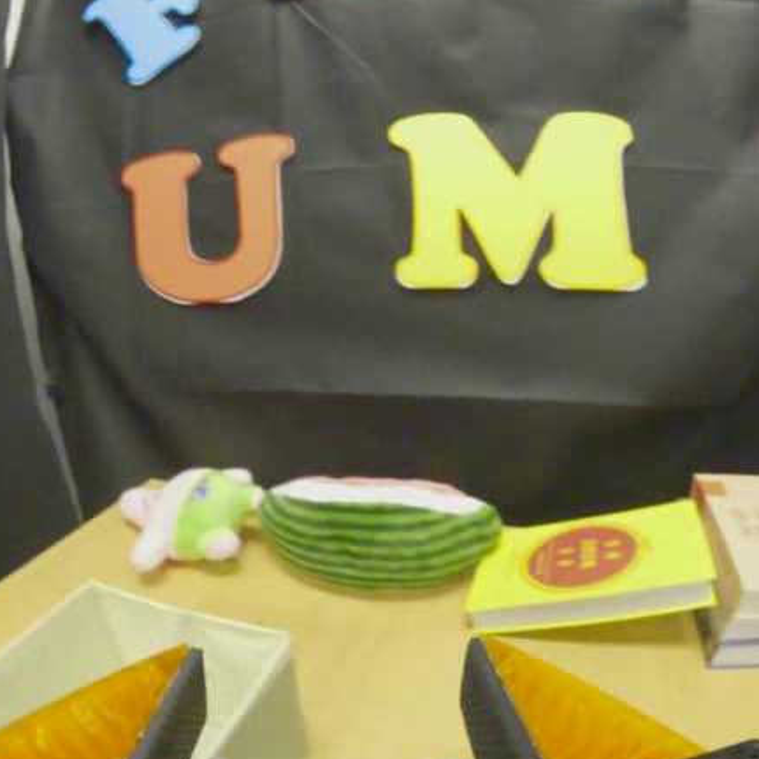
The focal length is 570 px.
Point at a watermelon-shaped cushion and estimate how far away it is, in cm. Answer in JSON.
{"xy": [376, 531], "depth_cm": 61.0}
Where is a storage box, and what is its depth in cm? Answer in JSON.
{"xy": [111, 628], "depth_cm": 43.0}
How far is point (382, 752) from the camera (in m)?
0.423
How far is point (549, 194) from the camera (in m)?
0.685
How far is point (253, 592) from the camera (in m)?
0.681
